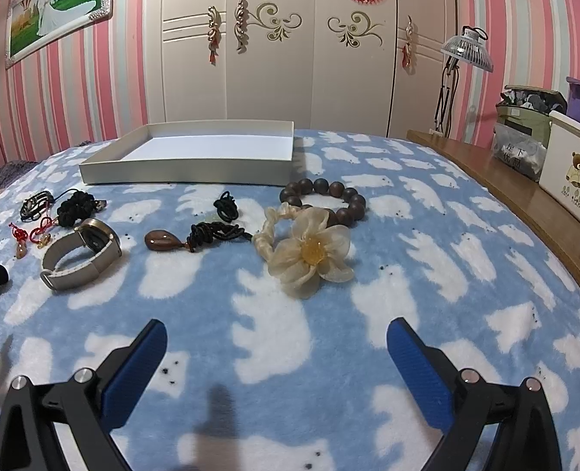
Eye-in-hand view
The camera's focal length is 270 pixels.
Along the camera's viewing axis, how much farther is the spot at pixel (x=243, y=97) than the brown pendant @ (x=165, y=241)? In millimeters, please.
899
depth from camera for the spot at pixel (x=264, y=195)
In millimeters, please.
305
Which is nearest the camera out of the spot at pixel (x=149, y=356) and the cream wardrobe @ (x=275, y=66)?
spot at pixel (x=149, y=356)
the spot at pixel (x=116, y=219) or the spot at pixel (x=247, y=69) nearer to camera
spot at pixel (x=116, y=219)
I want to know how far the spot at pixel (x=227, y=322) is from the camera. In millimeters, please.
161
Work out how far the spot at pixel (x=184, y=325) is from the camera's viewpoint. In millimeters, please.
155
